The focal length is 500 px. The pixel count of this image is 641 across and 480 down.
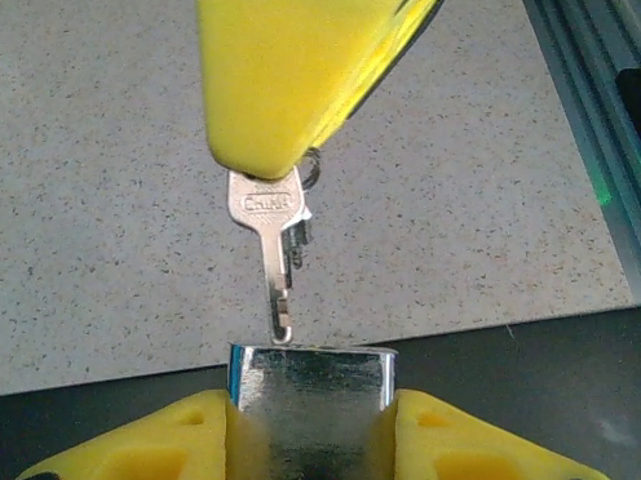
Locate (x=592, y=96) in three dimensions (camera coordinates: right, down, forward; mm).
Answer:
(251, -133, 470)

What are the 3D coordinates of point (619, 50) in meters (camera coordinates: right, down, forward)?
(0.287, -0.182, 0.490)

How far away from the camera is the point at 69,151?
0.410m

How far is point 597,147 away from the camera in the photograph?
1.423 ft

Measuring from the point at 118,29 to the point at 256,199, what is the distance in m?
0.501

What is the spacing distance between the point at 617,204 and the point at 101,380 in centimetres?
39.7

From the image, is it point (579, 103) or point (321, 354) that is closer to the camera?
point (321, 354)

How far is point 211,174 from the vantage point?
0.398m

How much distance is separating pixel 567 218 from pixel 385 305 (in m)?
0.158

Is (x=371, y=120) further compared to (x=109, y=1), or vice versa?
(x=109, y=1)

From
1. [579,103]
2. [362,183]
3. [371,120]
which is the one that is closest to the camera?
[362,183]

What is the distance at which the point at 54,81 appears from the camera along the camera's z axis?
1.503ft

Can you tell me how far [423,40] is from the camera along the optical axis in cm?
49.5

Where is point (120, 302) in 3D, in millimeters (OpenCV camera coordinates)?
(-135, 42, 335)

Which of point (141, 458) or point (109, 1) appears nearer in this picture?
point (141, 458)

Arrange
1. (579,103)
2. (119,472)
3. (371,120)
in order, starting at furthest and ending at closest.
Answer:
(579,103) → (371,120) → (119,472)

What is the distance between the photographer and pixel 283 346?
8.6 centimetres

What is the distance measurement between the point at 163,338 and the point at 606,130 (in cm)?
40.5

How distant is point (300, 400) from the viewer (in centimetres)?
8.3

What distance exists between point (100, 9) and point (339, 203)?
1.172ft

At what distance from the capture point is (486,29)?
50.9 cm

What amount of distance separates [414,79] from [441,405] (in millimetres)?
423

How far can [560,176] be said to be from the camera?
1.321 ft
